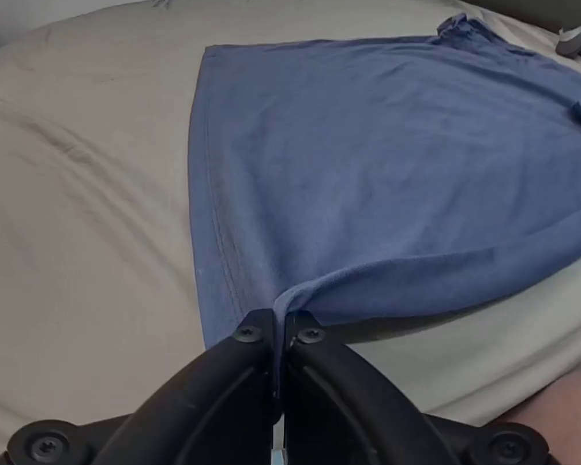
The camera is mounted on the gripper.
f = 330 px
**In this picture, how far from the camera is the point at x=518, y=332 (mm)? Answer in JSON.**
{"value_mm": 160}

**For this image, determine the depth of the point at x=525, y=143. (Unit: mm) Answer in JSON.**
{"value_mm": 277}

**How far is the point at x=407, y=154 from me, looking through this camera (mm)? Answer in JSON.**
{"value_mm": 268}

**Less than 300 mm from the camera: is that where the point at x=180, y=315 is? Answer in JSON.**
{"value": true}

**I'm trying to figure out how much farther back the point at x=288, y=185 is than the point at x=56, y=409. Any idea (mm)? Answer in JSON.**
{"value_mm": 115}

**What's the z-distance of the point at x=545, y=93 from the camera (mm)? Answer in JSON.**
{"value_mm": 353}

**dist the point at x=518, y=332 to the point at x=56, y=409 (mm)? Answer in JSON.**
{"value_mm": 254}

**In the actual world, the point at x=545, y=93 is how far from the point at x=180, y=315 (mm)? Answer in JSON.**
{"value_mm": 522}

